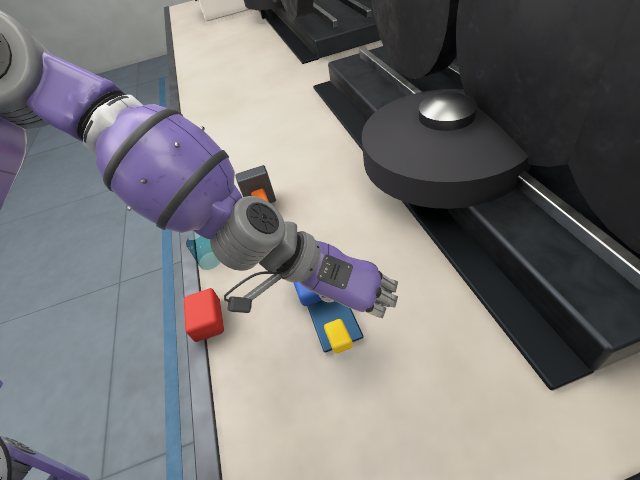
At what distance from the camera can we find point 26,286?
7.079 ft

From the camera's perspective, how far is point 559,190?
0.738 m

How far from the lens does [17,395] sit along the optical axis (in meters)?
1.674

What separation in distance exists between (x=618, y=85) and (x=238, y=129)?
1067 millimetres

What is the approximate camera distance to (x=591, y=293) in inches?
22.76

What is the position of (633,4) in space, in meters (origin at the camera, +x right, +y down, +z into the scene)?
(0.393, -0.295, 0.456)

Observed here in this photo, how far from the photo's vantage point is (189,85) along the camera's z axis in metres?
1.632

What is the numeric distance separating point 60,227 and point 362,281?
2.753 m

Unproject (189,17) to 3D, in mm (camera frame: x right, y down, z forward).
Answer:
(-873, -1489, 2431)

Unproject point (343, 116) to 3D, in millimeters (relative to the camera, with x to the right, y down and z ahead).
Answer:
(78, -412, 1212)

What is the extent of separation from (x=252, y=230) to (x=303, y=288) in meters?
0.341

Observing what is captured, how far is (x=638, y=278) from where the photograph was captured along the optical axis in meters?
0.556

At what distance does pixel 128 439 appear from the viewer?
1.459 metres

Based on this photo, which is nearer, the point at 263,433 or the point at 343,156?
the point at 263,433

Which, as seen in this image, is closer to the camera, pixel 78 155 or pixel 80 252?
pixel 80 252

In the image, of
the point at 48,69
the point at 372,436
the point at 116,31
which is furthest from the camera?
the point at 116,31

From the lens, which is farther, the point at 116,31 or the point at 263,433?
the point at 116,31

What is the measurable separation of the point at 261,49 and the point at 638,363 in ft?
6.069

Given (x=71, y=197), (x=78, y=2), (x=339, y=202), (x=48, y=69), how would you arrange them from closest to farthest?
1. (x=48, y=69)
2. (x=339, y=202)
3. (x=71, y=197)
4. (x=78, y=2)

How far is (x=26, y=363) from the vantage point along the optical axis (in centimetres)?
178.6

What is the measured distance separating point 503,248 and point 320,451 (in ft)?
1.565

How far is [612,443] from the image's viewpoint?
0.508 m

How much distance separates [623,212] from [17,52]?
2.594ft
